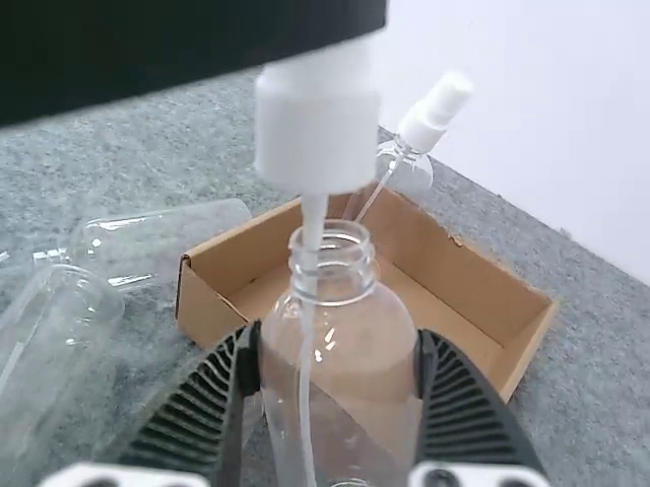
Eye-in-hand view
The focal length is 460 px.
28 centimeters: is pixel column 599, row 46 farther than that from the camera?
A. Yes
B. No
A.

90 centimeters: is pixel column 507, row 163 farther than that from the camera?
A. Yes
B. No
B.

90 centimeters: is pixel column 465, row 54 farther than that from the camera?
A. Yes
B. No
B.

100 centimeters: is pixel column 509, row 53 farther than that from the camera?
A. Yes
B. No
B.

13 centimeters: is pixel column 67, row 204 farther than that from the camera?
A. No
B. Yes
B.

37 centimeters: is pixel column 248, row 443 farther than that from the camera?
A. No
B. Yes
A.

